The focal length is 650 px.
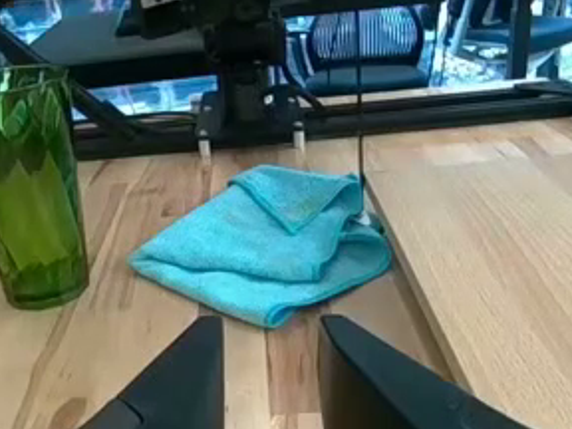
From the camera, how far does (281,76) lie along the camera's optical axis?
2.517 ft

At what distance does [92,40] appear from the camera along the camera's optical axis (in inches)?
47.26

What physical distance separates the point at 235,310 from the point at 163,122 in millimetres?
432

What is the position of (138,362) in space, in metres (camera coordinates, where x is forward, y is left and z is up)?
(0.388, 0.092, -0.091)

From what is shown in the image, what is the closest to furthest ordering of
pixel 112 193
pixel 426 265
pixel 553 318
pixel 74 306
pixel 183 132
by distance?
pixel 553 318
pixel 426 265
pixel 74 306
pixel 112 193
pixel 183 132

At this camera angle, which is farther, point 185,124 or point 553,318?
point 185,124

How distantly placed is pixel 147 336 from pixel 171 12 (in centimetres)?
28.2

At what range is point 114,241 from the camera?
1.782ft

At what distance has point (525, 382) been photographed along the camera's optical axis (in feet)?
0.944

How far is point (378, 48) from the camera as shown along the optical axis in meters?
3.343

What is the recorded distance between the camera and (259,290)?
440 millimetres

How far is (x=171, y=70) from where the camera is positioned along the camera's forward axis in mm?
1083

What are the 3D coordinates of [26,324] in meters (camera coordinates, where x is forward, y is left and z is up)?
(0.429, 0.181, -0.077)

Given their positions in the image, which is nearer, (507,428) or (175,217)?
(507,428)

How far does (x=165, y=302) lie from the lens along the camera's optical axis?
45.0 cm

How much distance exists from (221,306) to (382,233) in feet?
0.449

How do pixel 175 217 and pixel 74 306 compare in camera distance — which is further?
pixel 175 217

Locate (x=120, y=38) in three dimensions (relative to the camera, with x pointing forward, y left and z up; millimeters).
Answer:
(1179, 311, 327)

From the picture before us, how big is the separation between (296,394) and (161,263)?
171 millimetres

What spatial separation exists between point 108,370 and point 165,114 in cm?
49.8

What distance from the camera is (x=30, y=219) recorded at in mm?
418

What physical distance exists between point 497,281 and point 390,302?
86mm

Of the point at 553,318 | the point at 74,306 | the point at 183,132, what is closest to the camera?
the point at 553,318
